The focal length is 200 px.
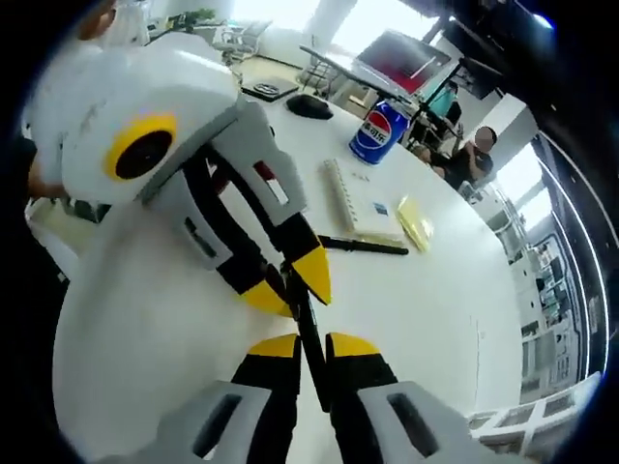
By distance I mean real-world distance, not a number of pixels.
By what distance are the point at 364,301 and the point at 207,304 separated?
0.472 ft

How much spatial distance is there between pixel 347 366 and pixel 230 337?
0.111 m

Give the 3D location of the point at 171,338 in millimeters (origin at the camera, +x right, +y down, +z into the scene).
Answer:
(-131, 92, 140)

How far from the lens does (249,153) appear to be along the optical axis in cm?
8.4

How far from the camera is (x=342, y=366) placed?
69 millimetres

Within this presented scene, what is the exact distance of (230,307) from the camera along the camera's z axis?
16.5 centimetres

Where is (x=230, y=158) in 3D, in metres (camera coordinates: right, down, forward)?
(-0.037, -0.037, 0.082)

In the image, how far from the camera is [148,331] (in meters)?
0.142

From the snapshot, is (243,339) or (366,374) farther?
(243,339)

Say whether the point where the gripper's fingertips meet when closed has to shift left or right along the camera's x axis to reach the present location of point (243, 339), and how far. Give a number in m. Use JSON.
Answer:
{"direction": "left", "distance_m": 0.065}

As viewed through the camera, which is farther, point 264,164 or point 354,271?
point 354,271

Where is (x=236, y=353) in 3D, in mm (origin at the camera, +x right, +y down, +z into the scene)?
(-58, 86, 129)

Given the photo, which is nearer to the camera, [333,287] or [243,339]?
[243,339]

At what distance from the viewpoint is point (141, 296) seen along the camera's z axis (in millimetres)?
147

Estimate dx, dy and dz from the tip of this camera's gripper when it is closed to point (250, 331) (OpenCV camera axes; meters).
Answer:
(-0.061, 0.017, 0.017)

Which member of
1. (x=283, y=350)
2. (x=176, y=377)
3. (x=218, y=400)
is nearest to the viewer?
(x=218, y=400)

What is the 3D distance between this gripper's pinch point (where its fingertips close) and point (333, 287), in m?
0.045

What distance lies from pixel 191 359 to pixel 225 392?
0.115 metres

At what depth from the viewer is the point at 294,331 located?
0.142 meters

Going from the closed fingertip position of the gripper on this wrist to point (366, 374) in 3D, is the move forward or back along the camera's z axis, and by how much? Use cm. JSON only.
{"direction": "back", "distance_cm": 6.5}

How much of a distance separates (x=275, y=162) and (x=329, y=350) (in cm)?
9.3

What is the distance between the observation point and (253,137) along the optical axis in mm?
81

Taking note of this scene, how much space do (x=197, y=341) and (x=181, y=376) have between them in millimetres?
37

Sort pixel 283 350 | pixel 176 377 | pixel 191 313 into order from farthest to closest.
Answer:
1. pixel 191 313
2. pixel 176 377
3. pixel 283 350

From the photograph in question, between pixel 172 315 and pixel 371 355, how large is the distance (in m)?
0.183

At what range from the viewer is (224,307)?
16.6 centimetres

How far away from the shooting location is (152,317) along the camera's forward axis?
146 millimetres
